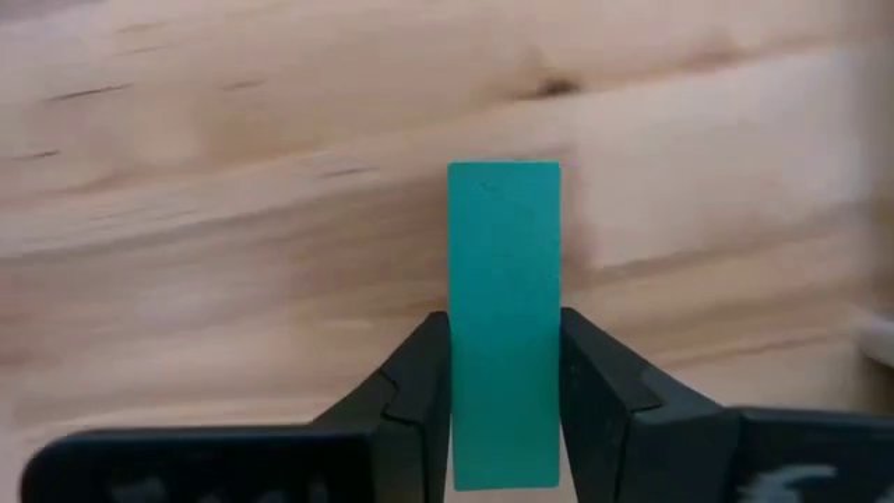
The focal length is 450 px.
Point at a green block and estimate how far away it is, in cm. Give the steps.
Pixel: (504, 193)
Opposite edges: (451, 326), (559, 326)
Size in pixels = 559 - 451 = 108 px
Actual size ≈ 2.2 cm
Distance = focal length * actual size / size in pixels = 450 * 2.2 / 108 = 9.2 cm
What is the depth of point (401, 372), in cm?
7.4
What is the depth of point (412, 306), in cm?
12.6
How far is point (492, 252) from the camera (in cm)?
9.2
